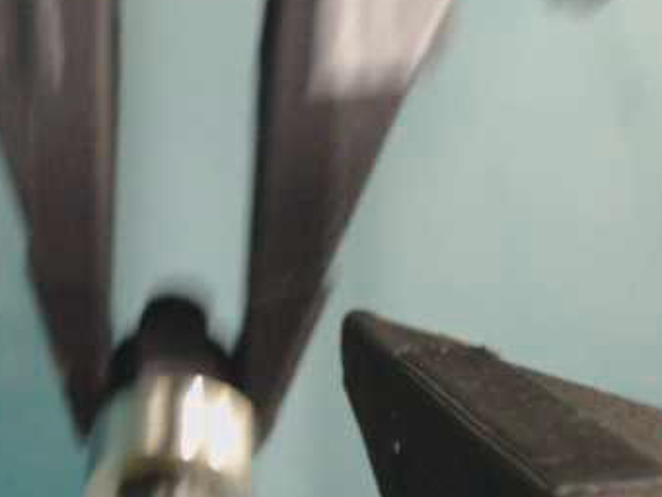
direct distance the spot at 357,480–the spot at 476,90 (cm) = 11.7
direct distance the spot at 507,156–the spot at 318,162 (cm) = 17.5
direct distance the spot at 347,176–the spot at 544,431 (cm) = 5.9
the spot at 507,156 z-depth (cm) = 31.9
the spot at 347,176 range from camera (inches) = 5.9
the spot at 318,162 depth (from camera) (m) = 0.150
